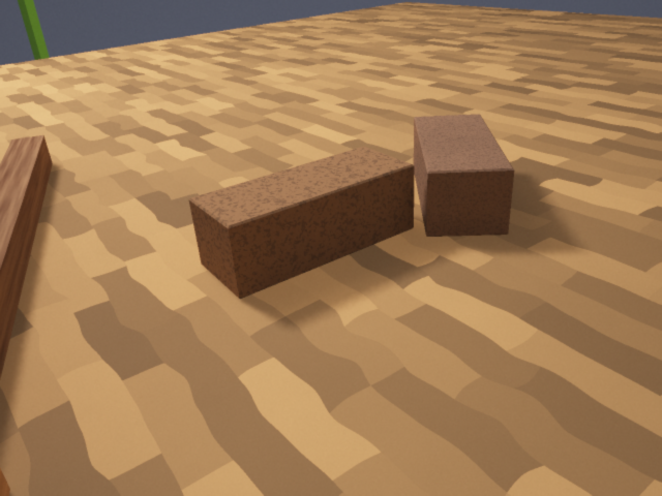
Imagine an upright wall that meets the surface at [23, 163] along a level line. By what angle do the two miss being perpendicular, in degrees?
0°.
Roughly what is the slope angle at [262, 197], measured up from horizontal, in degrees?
0°.
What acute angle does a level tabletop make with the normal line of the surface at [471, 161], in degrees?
90°.
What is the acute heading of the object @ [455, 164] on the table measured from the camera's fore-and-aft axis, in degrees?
5°.
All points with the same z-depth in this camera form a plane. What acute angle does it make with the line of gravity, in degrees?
29°.
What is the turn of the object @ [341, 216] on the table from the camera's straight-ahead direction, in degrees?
56°.
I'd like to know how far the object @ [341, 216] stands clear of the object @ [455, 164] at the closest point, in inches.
0.2 inches.
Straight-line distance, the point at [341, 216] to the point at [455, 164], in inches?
2.3 inches.
